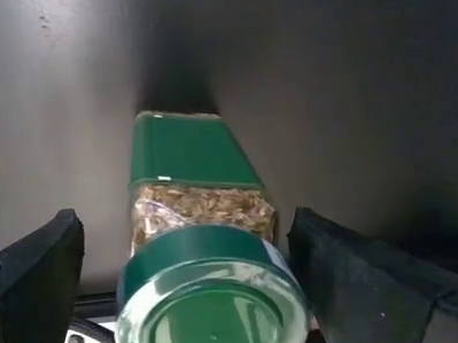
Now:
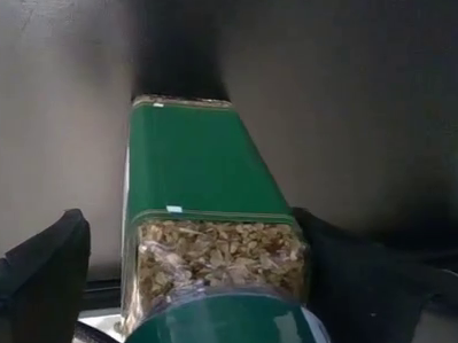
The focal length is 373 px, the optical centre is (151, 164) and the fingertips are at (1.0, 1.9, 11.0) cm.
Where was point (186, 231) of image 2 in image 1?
[173, 192]
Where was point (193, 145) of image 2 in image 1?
[184, 141]
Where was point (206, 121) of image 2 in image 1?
[197, 126]
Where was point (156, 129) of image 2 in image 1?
[155, 131]
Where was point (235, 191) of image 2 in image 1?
[216, 169]
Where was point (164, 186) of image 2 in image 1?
[158, 164]
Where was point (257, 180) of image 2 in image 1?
[236, 163]
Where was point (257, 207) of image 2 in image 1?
[233, 178]
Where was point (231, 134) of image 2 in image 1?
[217, 135]
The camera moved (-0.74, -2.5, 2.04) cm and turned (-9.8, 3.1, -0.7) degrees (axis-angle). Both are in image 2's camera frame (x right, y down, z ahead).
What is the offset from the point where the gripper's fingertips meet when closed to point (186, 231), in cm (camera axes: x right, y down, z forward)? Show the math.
In image 1: (173, 192)
Lens distortion: small
With the camera's turn undone = (173, 192) rotated by (9.8, -3.1, 0.7) degrees = (153, 128)
Disparity in y = 128 - 231 = -103 px
Pixels from centre = 128 - 164 = -36 px
Depth = (focal length · move down - pixels from centre · move ahead) / disparity = (373 · (-2.5) - (-36) · 2.04) / (-103) = (-932.5 - (-73.44)) / (-103) = -859.06 / (-103) = 8.3 cm
Right of the camera = (x - centre x) · depth / focal length = (186 - 151) · 8.3 / 373 = 0.8 cm
Down from the camera = (y - centre y) · depth / focal length = (231 - 164) · 8.3 / 373 = 1.5 cm
Offset = (right, down, depth) - fingertips = (0.8, 1.5, 8.3) - (1.0, 1.9, 11.0) = (-0.2, -0.4, -2.7) cm
If I closed now, would that point be between the fingertips? maybe
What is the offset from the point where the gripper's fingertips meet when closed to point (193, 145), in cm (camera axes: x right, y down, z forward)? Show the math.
In image 1: (184, 141)
Lens distortion: small
With the camera's turn undone = (184, 141) rotated by (9.8, -3.1, 0.7) degrees = (165, 76)
Disparity in y = 76 - 145 = -69 px
Pixels from centre = 76 - 164 = -88 px
Depth = (focal length · move down - pixels from centre · move ahead) / disparity = (373 · (-2.5) - (-88) · 2.04) / (-69) = (-932.5 - (-179.52)) / (-69) = -752.98 / (-69) = 10.9 cm
Right of the camera = (x - centre x) · depth / focal length = (193 - 151) · 10.9 / 373 = 1.2 cm
Down from the camera = (y - centre y) · depth / focal length = (145 - 164) · 10.9 / 373 = -0.6 cm
Offset = (right, down, depth) - fingertips = (1.2, -0.6, 10.9) - (1.0, 1.9, 11.0) = (0.2, -2.5, -0.1) cm
If I closed now, would that point be between the fingertips? no
